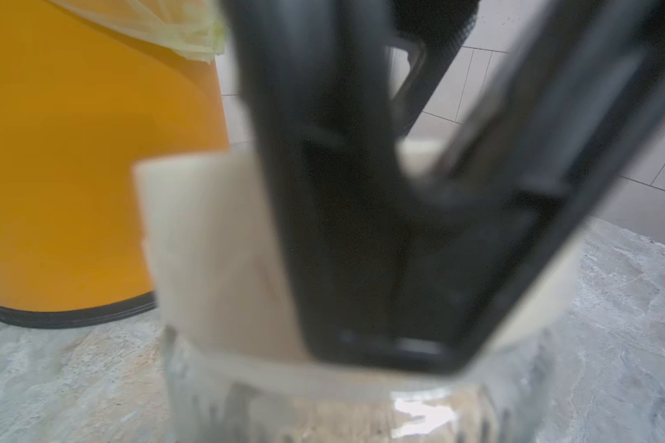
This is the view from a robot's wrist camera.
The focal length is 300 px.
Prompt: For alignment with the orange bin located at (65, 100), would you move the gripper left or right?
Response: Left, as far as I can tell.

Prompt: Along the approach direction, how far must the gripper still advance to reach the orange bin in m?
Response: The orange bin is 0.113m ahead.

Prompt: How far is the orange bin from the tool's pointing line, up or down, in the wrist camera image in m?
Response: I'd say 0.083m up.

